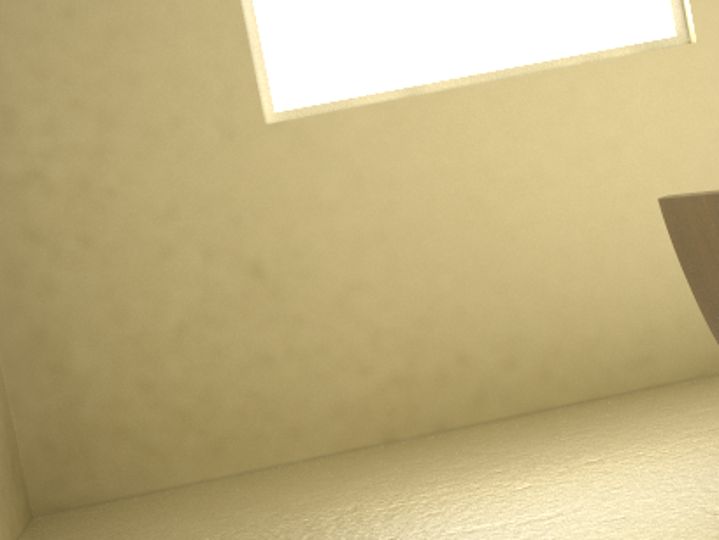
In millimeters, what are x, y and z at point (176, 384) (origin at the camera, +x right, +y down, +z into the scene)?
(-827, 519, 7022)

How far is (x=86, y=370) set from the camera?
699cm

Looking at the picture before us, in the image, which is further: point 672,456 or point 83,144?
point 83,144

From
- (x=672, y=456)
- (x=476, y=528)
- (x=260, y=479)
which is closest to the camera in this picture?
(x=476, y=528)

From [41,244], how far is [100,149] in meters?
0.50

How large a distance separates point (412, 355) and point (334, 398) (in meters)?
0.41

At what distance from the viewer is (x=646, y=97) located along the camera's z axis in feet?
23.5

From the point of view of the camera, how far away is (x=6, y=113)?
6.93m

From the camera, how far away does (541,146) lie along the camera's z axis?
7136 millimetres

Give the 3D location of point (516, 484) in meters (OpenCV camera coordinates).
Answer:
(0.56, 0.77, 5.57)

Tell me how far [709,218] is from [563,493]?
3.35 meters

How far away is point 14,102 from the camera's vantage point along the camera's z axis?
273 inches

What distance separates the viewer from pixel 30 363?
697 cm

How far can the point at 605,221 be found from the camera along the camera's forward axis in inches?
282

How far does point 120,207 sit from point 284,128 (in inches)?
32.3

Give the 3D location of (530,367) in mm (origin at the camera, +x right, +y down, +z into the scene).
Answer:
(788, 449, 7154)

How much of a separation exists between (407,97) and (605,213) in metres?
1.06

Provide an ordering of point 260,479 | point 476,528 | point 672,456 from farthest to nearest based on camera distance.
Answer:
point 260,479 > point 672,456 > point 476,528

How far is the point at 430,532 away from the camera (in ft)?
16.6

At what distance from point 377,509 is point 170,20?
101 inches

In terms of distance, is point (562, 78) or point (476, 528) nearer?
point (476, 528)

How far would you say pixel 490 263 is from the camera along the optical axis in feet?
23.4
